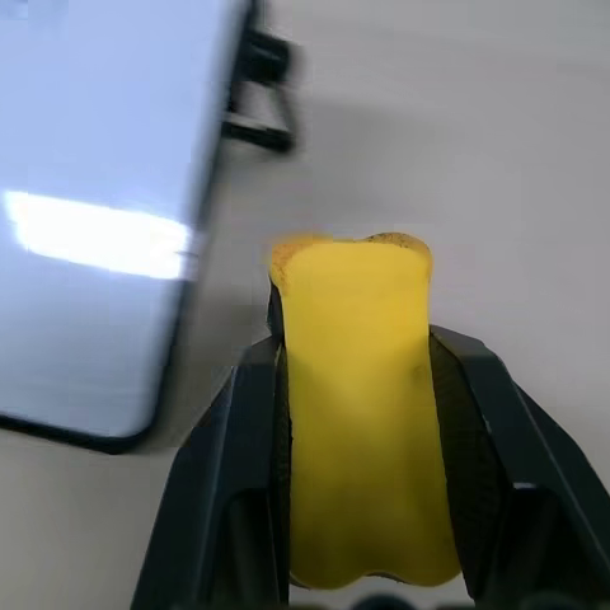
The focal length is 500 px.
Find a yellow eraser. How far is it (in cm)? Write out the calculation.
Position in the image: (357, 407)
Edge pixels: (355, 240), (375, 574)
Apparent size = √((375 - 355)² + (574 - 240)²) = 335 px
Real size ≈ 5.8 cm
Depth = focal length · real size / apparent size = 500 · 5.8 / 335 = 8.7 cm
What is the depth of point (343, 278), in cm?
9.4
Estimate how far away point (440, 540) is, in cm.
8.0
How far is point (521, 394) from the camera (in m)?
0.070
